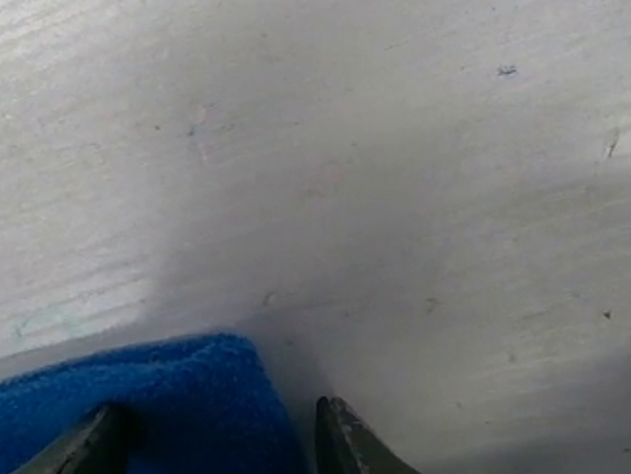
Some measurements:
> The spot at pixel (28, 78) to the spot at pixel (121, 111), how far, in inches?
0.7 inches
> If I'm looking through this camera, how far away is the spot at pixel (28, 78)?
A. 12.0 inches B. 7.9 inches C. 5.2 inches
C. 5.2 inches
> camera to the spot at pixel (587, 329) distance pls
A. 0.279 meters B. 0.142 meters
B. 0.142 meters
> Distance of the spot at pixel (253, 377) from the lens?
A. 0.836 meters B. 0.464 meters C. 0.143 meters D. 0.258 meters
C. 0.143 meters
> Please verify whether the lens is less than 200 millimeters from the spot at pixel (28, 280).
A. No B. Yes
B. Yes
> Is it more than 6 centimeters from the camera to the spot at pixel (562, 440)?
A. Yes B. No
A. Yes
